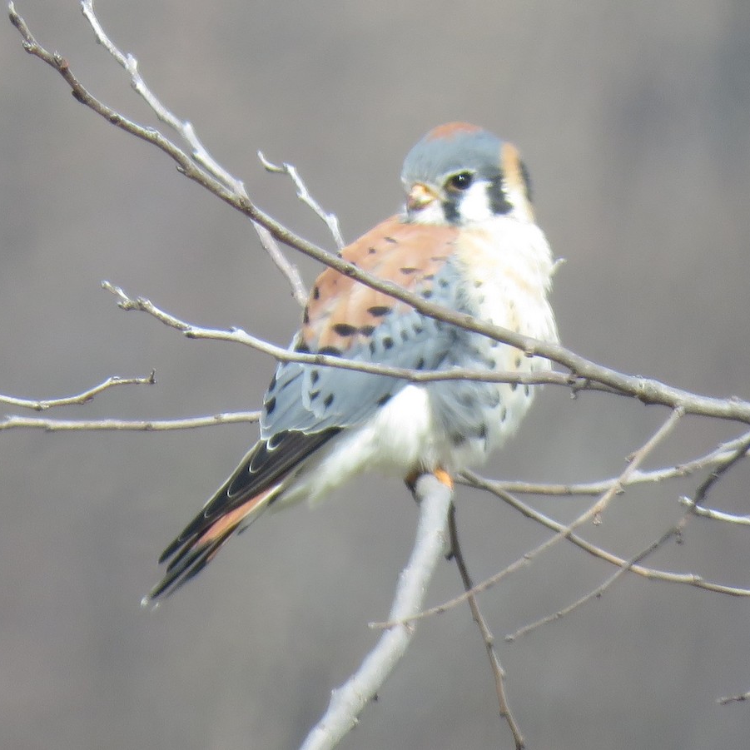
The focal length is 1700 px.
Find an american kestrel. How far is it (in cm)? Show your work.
Position in the image: (363, 323)
Edge pixels: (146, 603), (526, 171)
Size in pixels = sqrt((526 - 146)**2 + (603 - 171)**2) = 575 px
Real size ~ 22.7 cm
Distance from the camera = focal length * real size / size in pixels = 1700 * 22.7 / 575 = 67.1 cm
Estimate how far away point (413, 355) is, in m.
0.67
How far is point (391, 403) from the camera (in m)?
0.67
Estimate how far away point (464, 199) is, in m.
0.70
